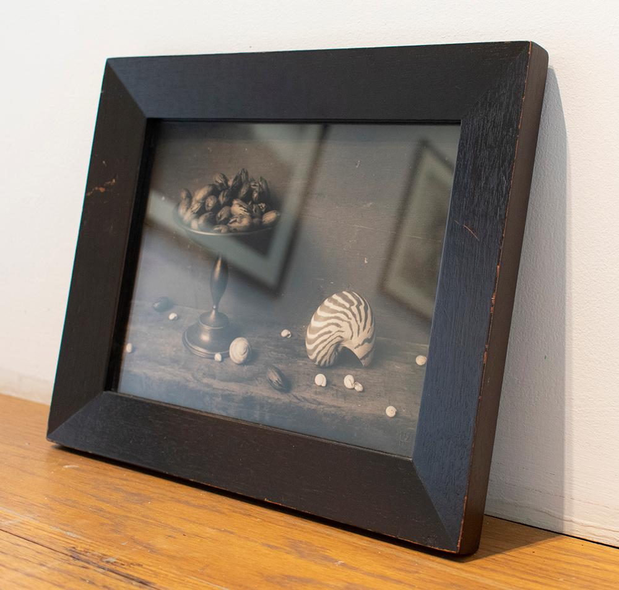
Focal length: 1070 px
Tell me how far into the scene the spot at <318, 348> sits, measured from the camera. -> around 67.5 centimeters
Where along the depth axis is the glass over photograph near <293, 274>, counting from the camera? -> around 69.0 centimeters
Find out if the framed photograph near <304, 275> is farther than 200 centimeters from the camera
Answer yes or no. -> no
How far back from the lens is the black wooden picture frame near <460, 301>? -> around 62.4 centimeters
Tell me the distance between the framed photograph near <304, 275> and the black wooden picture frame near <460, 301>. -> around 11.2 centimeters
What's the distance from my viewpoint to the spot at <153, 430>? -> around 70.0 centimeters
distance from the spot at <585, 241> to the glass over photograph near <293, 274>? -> around 18.5 centimeters
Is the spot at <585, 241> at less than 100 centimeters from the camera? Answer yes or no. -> yes
